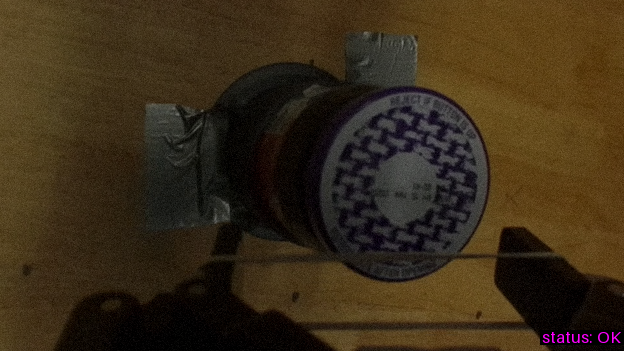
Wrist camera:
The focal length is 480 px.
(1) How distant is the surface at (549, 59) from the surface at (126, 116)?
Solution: 10.9 inches
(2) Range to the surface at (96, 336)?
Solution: 3.7 inches
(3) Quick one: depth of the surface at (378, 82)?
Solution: 11.7 inches
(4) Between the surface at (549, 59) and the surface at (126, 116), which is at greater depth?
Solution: the surface at (549, 59)
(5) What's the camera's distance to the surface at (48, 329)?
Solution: 9.8 inches
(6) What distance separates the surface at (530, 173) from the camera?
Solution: 13.5 inches
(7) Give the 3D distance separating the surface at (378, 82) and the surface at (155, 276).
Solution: 6.9 inches
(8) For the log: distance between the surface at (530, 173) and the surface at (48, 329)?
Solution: 12.5 inches
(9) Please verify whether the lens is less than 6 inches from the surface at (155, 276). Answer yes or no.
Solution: no
